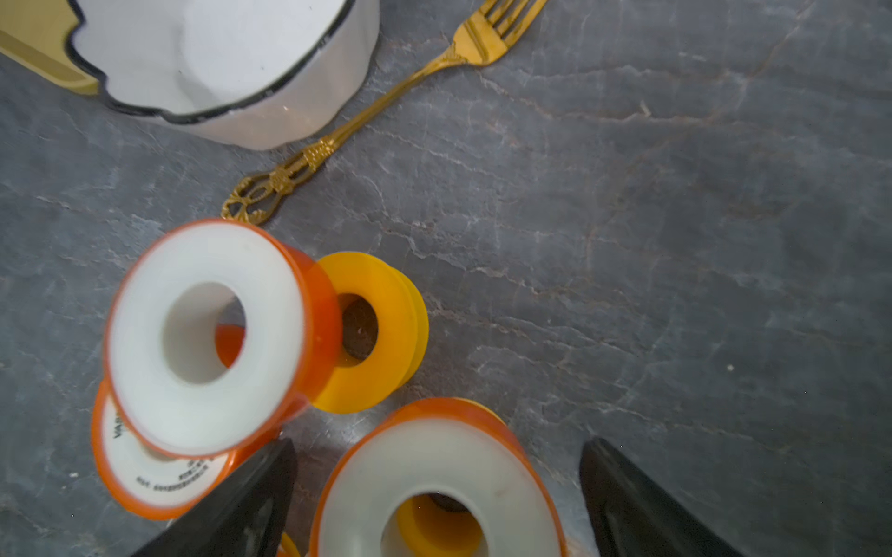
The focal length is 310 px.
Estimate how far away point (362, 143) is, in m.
0.157
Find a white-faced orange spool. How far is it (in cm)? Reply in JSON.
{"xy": [435, 481], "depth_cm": 9.5}
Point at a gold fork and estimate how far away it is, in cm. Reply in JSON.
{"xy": [478, 40], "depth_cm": 15.2}
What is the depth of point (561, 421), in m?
0.129
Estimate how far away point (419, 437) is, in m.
0.097
